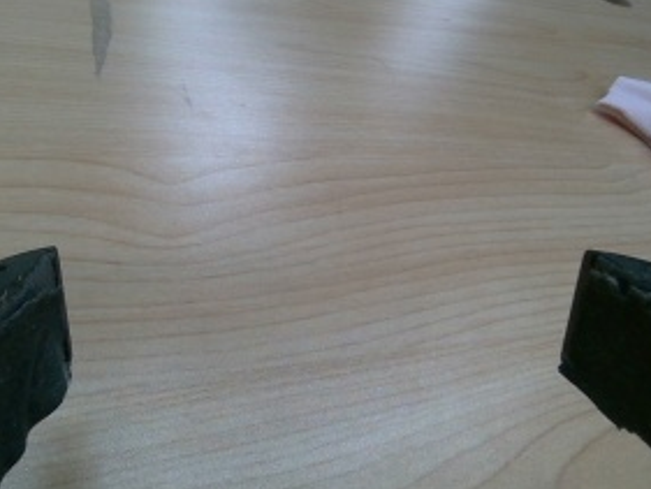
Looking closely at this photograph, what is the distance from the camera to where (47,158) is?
155mm

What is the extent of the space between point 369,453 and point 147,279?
0.074 m

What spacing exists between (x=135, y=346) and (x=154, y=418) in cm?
2.0

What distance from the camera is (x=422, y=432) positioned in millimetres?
132

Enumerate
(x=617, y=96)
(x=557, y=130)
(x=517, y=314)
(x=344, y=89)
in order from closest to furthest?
(x=517, y=314)
(x=344, y=89)
(x=557, y=130)
(x=617, y=96)

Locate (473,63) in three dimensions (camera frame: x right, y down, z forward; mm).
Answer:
(86, -107, 311)

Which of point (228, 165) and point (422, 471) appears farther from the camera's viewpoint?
point (228, 165)

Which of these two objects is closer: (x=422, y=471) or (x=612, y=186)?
(x=422, y=471)

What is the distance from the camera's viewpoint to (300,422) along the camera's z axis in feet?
0.402

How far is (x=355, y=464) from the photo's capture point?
120 millimetres

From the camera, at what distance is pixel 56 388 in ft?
0.258

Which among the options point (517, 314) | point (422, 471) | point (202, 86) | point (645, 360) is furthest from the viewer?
point (202, 86)

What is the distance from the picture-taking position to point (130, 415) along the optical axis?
110mm

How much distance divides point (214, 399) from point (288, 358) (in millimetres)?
24

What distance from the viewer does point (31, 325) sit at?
2.77 inches

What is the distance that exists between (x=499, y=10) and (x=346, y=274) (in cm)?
32.6

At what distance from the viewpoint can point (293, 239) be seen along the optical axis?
165 millimetres

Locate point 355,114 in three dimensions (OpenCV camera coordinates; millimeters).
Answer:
(13, -58, 231)

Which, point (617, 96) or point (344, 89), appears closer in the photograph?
point (344, 89)

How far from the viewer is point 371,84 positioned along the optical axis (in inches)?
10.07

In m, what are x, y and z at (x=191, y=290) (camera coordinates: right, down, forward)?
(-0.038, 0.013, 0.139)

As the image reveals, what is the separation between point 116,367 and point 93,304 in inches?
0.78

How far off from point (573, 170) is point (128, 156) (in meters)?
0.203
